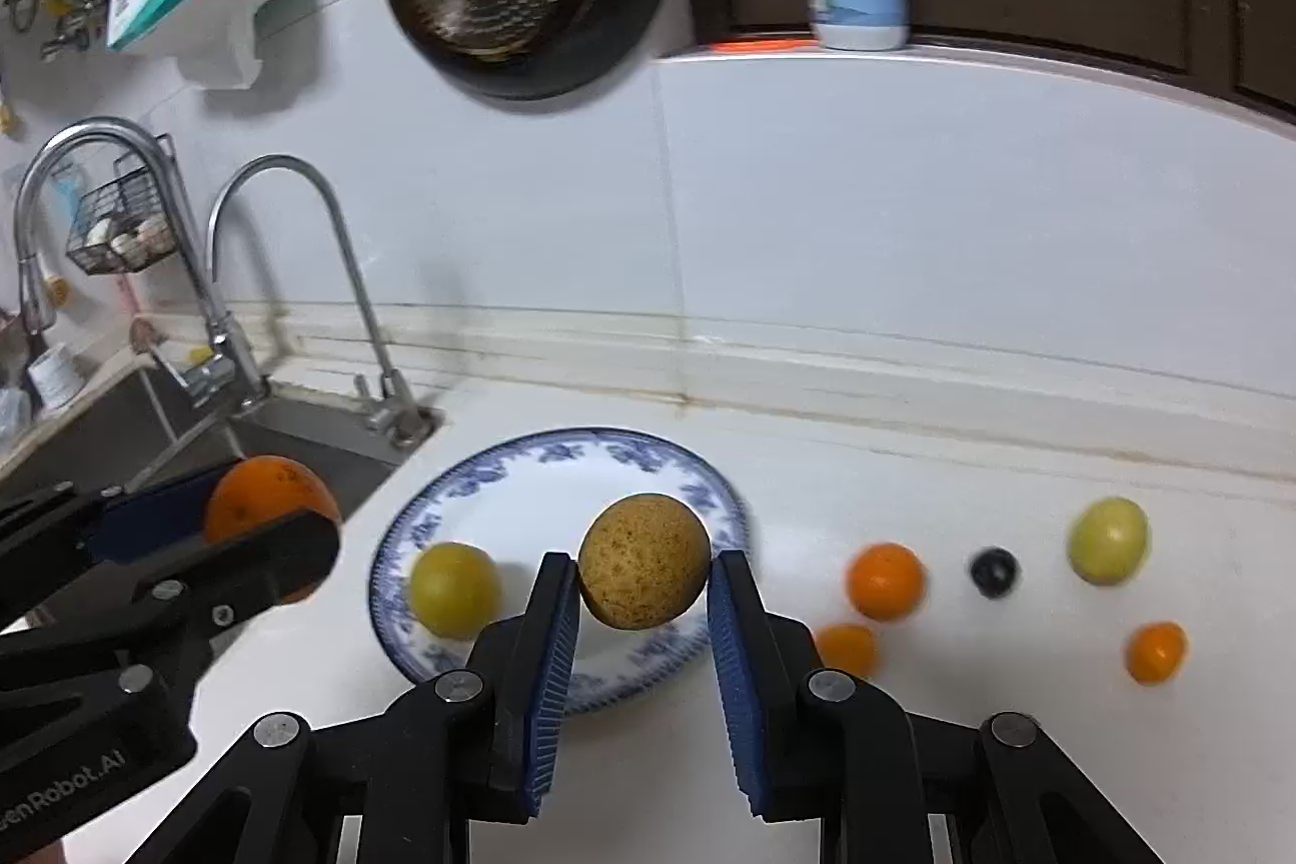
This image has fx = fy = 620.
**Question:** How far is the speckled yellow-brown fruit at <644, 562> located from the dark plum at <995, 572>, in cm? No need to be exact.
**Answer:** About 24 cm.

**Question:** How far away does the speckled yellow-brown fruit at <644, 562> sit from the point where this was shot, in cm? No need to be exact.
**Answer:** About 11 cm.

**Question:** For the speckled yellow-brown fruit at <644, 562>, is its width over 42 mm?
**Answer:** No.

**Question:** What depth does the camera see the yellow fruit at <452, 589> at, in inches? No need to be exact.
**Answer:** About 11 in.

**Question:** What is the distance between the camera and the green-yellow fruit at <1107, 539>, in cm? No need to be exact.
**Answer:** About 25 cm.

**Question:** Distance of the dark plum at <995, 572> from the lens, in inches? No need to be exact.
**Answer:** About 11 in.

